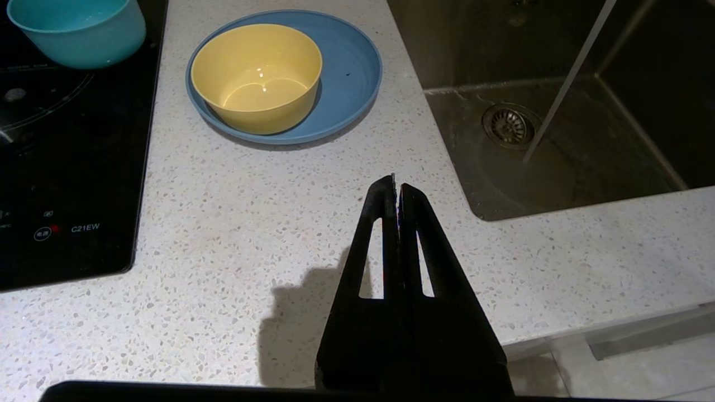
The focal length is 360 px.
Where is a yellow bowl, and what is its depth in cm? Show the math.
Position in the image: (257, 67)
Opposite edges: (193, 63), (316, 90)
Size in the image = sqrt((316 - 193)**2 + (90 - 63)**2) = 126 px
Real size ~ 12.2 cm
Depth = focal length * real size / size in the image = 360 * 12.2 / 126 = 34.9 cm
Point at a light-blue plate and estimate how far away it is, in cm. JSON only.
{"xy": [351, 76], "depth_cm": 38.2}
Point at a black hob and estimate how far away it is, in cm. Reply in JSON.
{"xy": [75, 112], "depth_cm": 35.2}
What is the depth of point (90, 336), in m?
0.253
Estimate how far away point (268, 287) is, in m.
0.275
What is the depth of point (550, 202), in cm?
57.7
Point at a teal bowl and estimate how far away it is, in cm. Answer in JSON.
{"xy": [87, 32], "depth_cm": 33.6}
